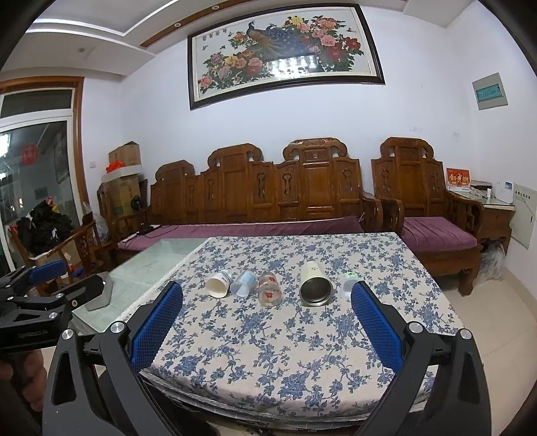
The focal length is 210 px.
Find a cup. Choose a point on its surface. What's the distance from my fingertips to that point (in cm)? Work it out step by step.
Where the fingertips would meet: at (268, 283), depth ~ 12.9 cm
Cup: at (217, 285), depth ~ 59.7 cm
Forward = object depth - fingertip depth = 59.7 - 12.9 = 46.8 cm
Right of the fingertips ~ -15.2 cm
Down from the fingertips ~ 14.3 cm
Distance = sqrt(forward**2 + right**2 + down**2) = sqrt(46.8**2 + (-15.2)**2 + 14.3**2) = 51.2 cm
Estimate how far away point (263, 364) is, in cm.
35.7
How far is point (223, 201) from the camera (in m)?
1.82
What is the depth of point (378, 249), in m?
0.76
